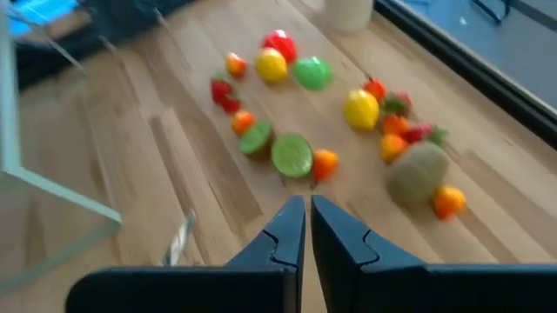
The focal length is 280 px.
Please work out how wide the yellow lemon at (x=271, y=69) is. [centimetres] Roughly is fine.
Best guess: 4 centimetres.
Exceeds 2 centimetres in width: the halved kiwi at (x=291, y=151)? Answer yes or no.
Yes.
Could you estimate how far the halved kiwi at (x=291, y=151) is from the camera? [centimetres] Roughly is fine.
Looks like 33 centimetres.
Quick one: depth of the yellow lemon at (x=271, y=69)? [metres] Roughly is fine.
Its depth is about 0.40 metres.
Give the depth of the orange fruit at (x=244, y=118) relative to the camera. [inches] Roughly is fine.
That's 15 inches.
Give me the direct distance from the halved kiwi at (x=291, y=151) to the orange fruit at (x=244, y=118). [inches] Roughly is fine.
Best guess: 3 inches.
